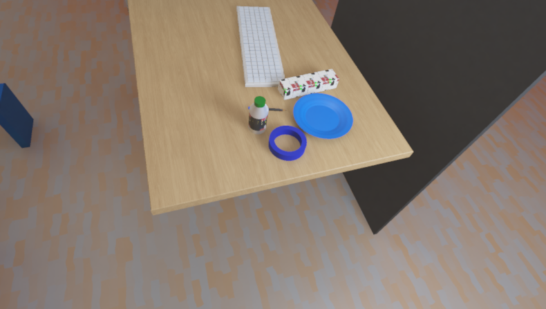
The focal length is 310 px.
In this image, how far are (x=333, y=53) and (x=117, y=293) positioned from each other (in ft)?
4.305

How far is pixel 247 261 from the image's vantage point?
4.785 feet

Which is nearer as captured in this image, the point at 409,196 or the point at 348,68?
the point at 348,68

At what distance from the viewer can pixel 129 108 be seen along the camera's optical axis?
74.76 inches

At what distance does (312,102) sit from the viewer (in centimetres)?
96.2

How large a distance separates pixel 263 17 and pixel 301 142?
23.33 inches

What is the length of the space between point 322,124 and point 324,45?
39.0 cm

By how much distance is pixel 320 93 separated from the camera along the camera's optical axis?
0.975m

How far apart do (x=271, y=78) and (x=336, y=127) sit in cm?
26.1

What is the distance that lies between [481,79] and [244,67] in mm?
698

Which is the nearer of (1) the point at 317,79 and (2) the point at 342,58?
(1) the point at 317,79

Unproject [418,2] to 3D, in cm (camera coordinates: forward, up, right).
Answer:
(104.4, 51.0, 48.8)

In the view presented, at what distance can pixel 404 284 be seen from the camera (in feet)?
4.851

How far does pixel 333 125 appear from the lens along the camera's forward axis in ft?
3.031

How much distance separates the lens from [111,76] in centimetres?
203.0

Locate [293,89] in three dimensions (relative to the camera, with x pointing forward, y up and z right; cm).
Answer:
(94.2, 19.7, 6.1)

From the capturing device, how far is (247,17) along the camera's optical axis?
116.8 centimetres

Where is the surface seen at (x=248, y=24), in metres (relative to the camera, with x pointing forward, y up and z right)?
(1.146, 0.479, -0.091)

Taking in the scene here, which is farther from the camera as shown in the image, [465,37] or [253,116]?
[465,37]

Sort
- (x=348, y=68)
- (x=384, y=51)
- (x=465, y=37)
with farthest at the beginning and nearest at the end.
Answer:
(x=384, y=51) > (x=348, y=68) > (x=465, y=37)

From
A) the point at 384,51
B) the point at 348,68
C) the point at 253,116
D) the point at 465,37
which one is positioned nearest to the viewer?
the point at 253,116

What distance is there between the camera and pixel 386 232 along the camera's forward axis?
5.318 ft

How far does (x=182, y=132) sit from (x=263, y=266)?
0.860m
